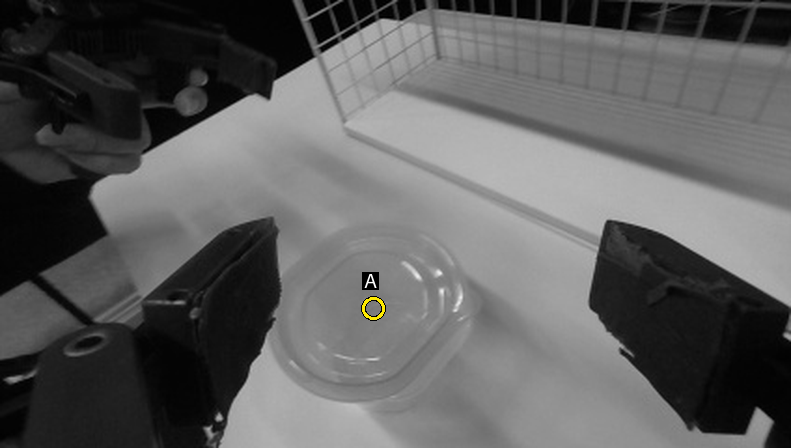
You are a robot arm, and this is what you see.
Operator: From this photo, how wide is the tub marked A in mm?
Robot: 100 millimeters
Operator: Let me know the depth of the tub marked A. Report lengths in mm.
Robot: 208 millimeters
